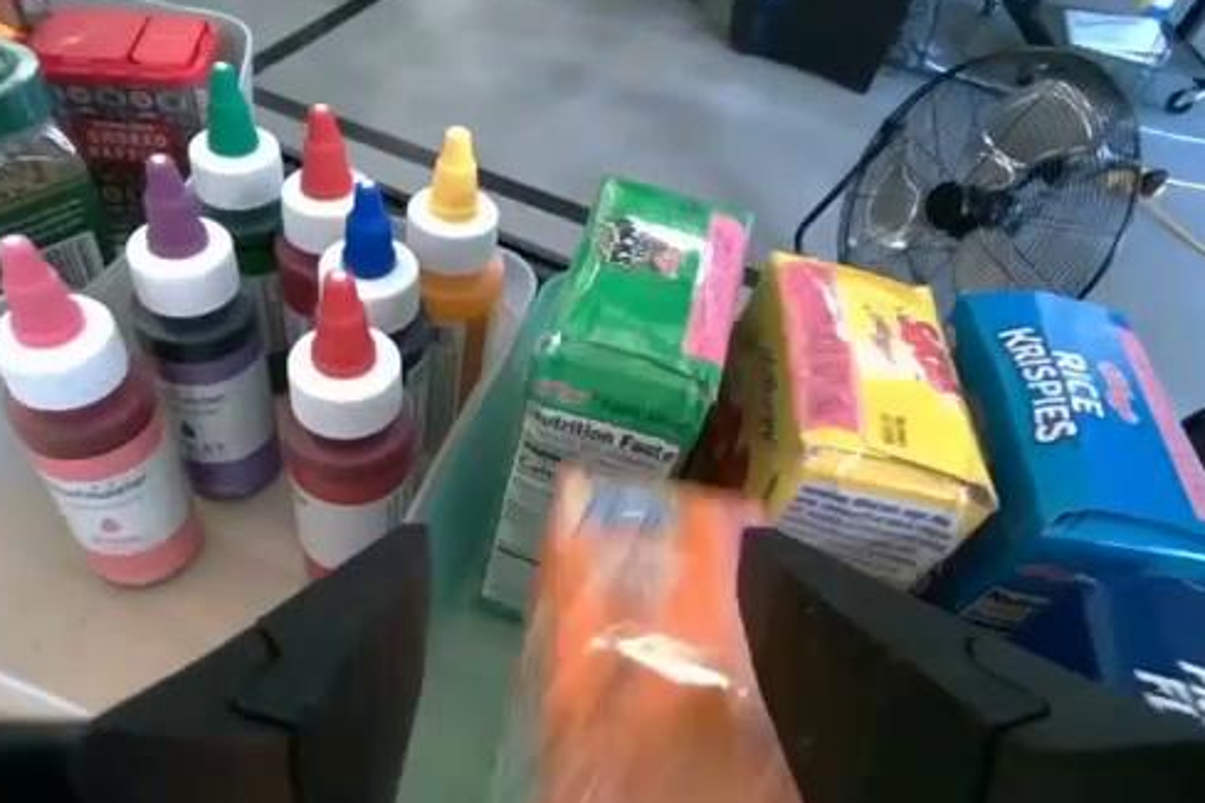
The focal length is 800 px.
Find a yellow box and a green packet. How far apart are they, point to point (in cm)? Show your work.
Yellow box: pixel (867, 406), depth ≈ 16.3 cm
Green packet: pixel (633, 310), depth ≈ 17.6 cm
Gap in the image plane ≈ 5.1 cm
Depth gap = 17.6 - 16.3 = 1.3 cm
Total distance = sqrt(gap in the image plane^2 + depth gap^2) = sqrt(5.1^2 + 1.3^2) = 5.3 cm
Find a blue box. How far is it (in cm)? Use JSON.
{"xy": [1077, 406], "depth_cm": 16.8}
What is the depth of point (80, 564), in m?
0.257
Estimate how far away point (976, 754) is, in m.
0.060
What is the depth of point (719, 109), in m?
2.231
